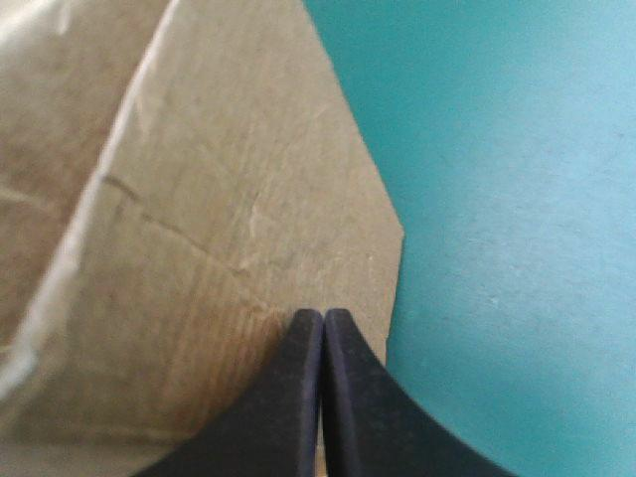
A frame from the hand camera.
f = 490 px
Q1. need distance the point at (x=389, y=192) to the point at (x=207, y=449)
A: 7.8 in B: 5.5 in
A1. A

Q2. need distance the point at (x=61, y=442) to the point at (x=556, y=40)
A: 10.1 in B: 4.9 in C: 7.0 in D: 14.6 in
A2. A

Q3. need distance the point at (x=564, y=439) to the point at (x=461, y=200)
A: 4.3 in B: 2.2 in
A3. A

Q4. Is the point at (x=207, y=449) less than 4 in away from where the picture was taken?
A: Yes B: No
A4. A

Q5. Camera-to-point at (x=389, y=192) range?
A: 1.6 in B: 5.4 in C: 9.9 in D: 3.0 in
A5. C

